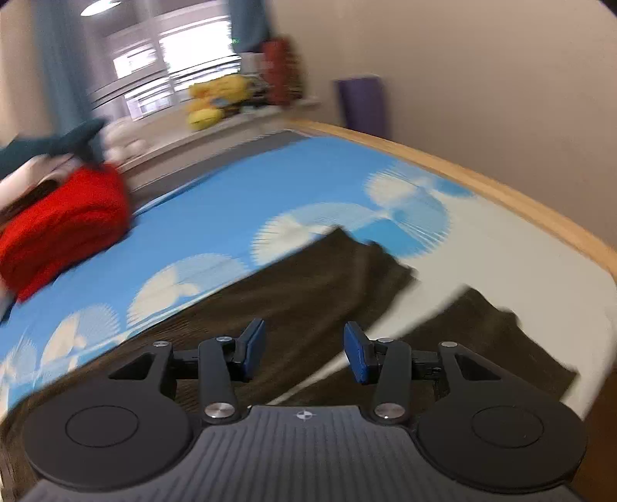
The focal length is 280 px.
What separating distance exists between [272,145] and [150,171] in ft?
2.001

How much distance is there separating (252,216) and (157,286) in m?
0.301

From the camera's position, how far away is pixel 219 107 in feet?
4.194

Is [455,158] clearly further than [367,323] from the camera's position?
Yes

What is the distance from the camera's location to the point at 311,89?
52.20 inches

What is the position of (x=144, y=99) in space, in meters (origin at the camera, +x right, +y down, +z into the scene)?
(-1.217, -1.193, 1.690)

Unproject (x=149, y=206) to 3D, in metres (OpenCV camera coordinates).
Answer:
(-0.591, -0.194, 0.972)

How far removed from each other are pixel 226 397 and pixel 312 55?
5.143ft

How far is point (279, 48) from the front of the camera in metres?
1.136

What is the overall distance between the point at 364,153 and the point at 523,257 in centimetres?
60.1

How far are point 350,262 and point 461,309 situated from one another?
21.4cm

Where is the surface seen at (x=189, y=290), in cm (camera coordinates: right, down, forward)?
(-23.7, 6.8, 55.7)

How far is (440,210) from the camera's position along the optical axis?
1.887 ft

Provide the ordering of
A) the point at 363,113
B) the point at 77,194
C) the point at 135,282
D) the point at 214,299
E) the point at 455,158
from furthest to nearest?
1. the point at 363,113
2. the point at 455,158
3. the point at 77,194
4. the point at 135,282
5. the point at 214,299

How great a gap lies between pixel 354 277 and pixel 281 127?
1169mm

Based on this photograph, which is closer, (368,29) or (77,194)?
(77,194)

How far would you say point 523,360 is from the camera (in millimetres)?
282

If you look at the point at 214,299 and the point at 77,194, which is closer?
the point at 214,299

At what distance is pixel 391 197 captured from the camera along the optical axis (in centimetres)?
66.1

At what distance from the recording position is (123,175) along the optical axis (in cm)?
115.9

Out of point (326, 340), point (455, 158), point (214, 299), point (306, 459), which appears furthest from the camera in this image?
point (455, 158)

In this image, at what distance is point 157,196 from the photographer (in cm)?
104.7

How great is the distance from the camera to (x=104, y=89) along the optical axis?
146.4 cm
